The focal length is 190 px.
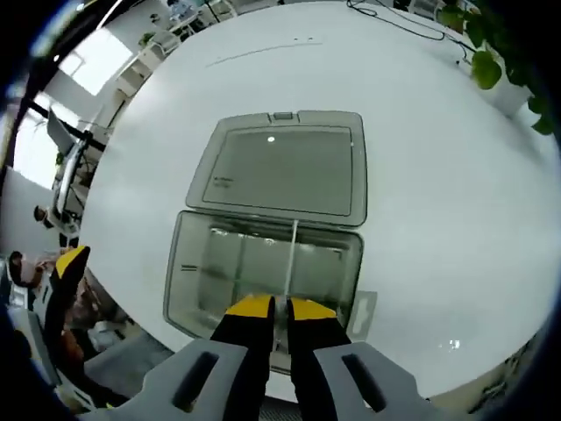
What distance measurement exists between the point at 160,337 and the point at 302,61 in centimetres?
49.0

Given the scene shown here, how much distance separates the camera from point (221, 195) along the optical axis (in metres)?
0.168

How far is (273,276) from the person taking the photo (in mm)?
167

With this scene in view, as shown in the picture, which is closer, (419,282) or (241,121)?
(419,282)

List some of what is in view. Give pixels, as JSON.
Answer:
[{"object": "clear divider", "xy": [290, 264]}]

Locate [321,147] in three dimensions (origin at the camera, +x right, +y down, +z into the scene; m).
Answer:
(0.036, -0.061, 0.158)

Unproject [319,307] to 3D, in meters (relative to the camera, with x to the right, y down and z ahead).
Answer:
(0.022, 0.052, 0.094)

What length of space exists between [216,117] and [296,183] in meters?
0.191

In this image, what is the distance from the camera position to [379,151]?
17.1 cm

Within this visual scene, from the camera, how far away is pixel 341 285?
0.493 ft

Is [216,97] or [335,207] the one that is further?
[216,97]

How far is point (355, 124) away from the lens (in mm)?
152

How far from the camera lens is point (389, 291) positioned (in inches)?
5.41

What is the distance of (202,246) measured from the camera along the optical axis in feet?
0.622

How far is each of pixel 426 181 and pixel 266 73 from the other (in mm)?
290

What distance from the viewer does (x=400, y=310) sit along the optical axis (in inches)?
5.09

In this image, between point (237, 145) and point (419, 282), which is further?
point (237, 145)

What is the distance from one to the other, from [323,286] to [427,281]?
10.6 centimetres
